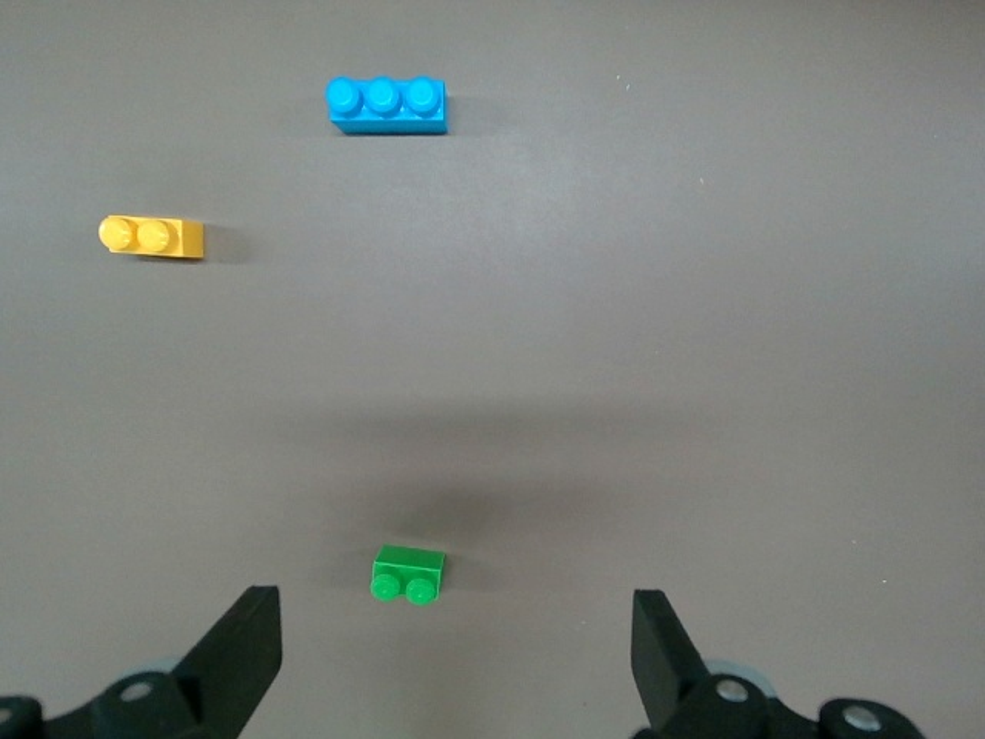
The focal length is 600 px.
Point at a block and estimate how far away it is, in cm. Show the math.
Location: (363, 107)
Opposite edges: (328, 105), (445, 105)
Apparent size = 445 - 328 = 117 px
Physical size ≈ 9.3 cm
Distance = focal length · physical size / apparent size = 600 · 9.3 / 117 = 47.7 cm
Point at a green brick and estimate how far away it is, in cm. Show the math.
Location: (405, 570)
Opposite edges: (372, 570), (441, 580)
Apparent size = √((441 - 372)² + (580 - 570)²) = 70 px
Physical size ≈ 6.3 cm
Distance = focal length · physical size / apparent size = 600 · 6.3 / 70 = 54.0 cm
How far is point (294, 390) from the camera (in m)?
0.559
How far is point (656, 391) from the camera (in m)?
0.559
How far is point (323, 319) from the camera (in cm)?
54.9
